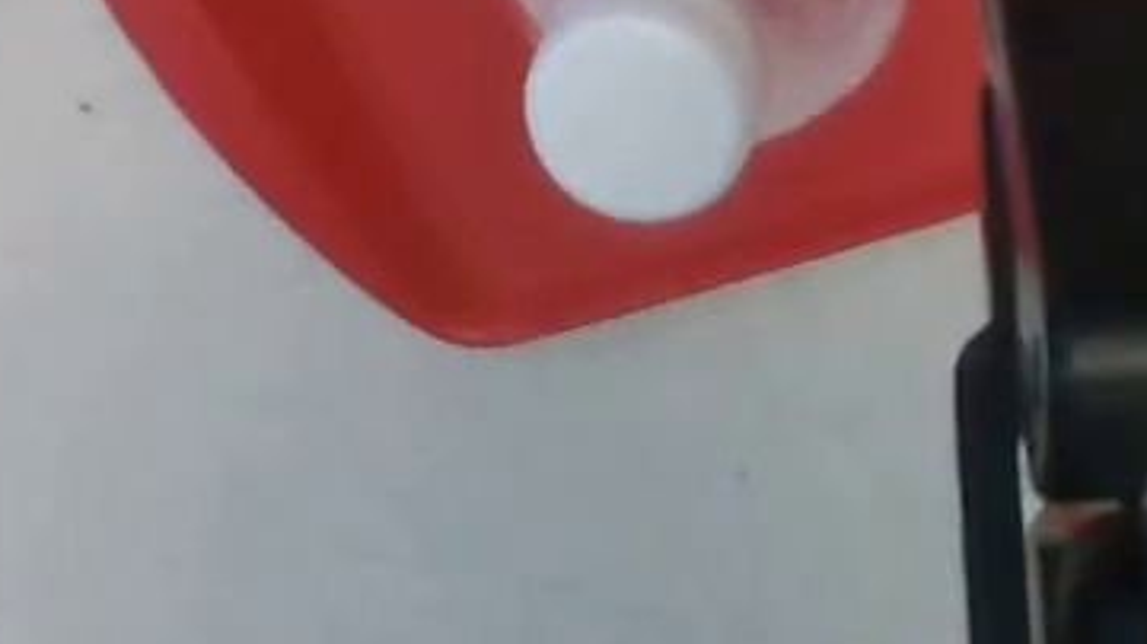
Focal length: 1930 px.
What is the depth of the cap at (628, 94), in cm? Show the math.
Actual span ≈ 3.1 cm
Edge pixels: (527, 94), (756, 94)
Span in pixels = 756 - 527 = 229 px
Depth = focal length · actual span / span in pixels = 1930 · 3.1 / 229 = 26.1 cm
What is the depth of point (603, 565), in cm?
60.1
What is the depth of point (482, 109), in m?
0.508
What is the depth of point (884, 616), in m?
0.605
